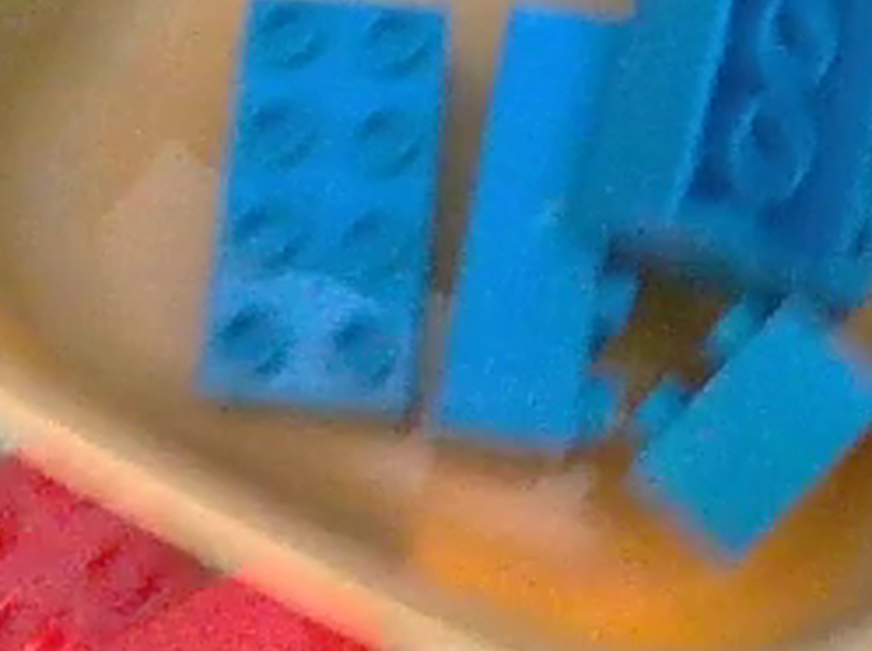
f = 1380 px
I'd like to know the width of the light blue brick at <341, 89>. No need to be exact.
~3 centimeters.

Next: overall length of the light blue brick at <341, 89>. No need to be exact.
~6 centimeters.

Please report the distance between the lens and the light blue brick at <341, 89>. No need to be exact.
~21 centimeters.

